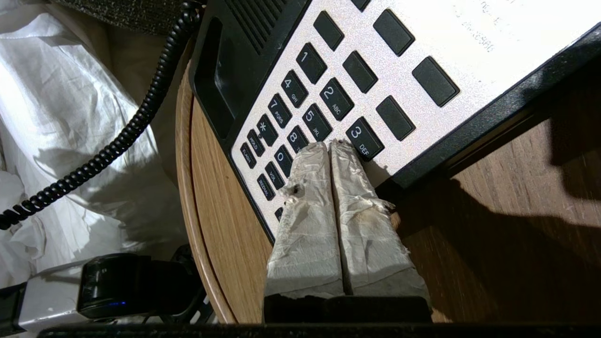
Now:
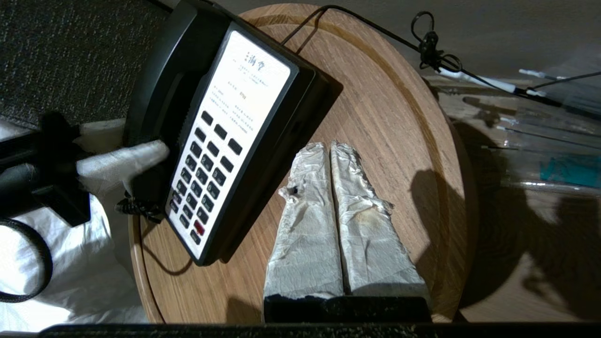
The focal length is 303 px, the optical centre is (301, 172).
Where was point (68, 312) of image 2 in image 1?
[119, 222]
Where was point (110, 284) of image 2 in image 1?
[159, 200]
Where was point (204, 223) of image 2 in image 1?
hidden
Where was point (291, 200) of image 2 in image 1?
on the gripper
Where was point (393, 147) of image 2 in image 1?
out of view
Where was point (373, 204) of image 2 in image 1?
on the gripper
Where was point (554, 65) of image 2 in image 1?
out of view
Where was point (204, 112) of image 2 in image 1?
out of view
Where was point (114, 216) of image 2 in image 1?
[160, 127]
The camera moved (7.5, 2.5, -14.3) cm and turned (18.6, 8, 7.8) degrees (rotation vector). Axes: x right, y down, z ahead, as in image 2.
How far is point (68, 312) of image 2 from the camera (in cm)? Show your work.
Match in image 1: (119, 222)
Lens distortion: small
Corrected for the turn = (119, 222) rotated by (-18.6, -8, -7.8) degrees = (42, 381)
Parallax in y = 381 − 312 = 69 px
Pixels from centre = 381 − 172 = 209 px
Depth = (focal length × move down − pixels from centre × move ahead) ÷ parallax = (303 × 2.5 − 209 × (-14.3)) ÷ 69 = (757.5 − (-2988.7)) ÷ 69 = 3746.2 ÷ 69 = 54.3 cm
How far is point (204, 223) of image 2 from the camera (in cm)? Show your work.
Match in image 1: hidden, so can't triangulate
Depth by eye ≈ 27.8 cm
